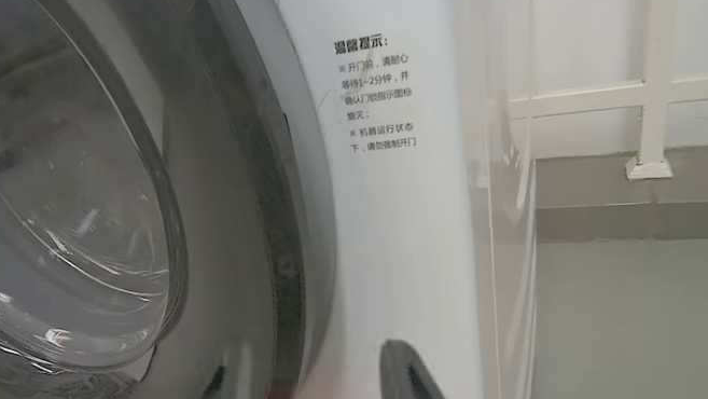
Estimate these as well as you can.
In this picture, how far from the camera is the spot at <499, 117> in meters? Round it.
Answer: 0.34 meters
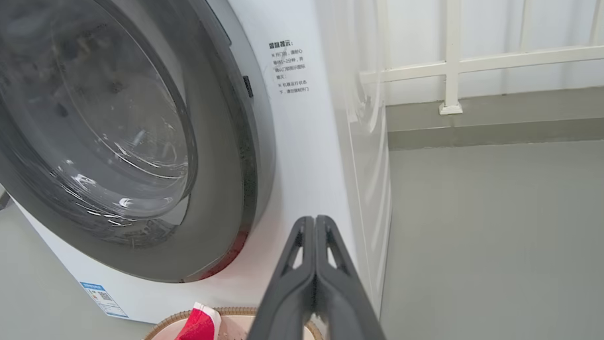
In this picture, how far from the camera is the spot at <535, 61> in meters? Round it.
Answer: 1.12 meters
